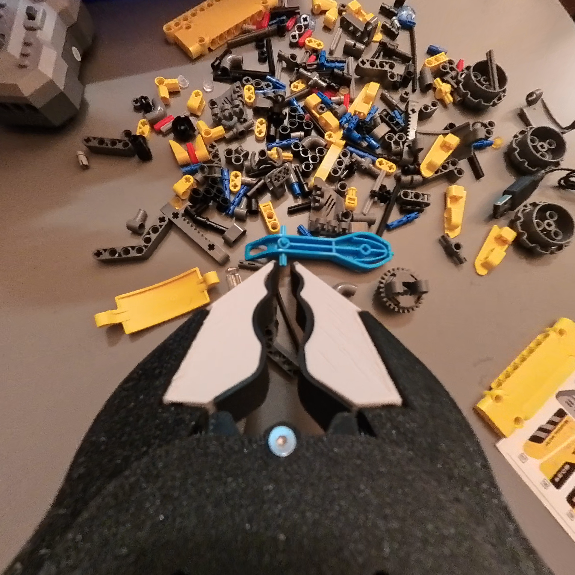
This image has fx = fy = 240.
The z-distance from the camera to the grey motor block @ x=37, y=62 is 14 cm.
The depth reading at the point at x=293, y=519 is 4 cm.
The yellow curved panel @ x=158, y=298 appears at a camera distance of 15 cm.
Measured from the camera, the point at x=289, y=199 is 17 cm away.
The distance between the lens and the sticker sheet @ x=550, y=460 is 15 cm.
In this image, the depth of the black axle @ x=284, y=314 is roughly 16 cm.
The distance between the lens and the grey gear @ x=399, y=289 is 14 cm.
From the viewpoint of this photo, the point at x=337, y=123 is 18 cm away.
